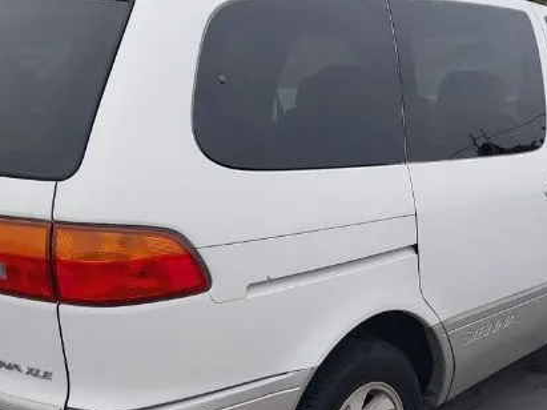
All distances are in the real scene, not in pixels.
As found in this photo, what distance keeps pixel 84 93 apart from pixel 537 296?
2.10 metres

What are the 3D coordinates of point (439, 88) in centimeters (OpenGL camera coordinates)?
(60, 42, -332)

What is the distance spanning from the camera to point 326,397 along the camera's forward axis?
2713mm

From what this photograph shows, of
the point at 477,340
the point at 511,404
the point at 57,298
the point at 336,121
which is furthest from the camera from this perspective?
the point at 511,404

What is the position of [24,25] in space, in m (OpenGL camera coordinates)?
(-0.71, 0.51, -2.70)

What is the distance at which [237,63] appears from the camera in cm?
263

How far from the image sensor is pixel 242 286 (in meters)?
2.44

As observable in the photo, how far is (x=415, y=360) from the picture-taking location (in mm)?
3292

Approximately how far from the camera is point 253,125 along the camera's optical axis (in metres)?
2.60

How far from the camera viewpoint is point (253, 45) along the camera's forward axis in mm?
2710

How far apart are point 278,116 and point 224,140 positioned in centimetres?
25

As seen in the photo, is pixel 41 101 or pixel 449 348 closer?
pixel 41 101

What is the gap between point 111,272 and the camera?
226cm

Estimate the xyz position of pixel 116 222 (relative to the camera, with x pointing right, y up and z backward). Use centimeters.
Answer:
(-38, -4, -227)

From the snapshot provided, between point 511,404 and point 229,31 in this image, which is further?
point 511,404

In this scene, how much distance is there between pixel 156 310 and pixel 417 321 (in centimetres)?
112

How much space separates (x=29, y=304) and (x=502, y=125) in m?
2.02

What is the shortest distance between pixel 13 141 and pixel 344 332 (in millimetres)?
1067

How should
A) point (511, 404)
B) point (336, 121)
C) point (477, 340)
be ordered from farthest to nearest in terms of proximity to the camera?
point (511, 404) > point (477, 340) > point (336, 121)

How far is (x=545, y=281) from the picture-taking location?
12.2 feet

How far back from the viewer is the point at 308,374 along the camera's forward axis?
8.60 ft

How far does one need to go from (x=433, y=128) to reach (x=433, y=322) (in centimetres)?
67

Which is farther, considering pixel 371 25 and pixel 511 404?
pixel 511 404
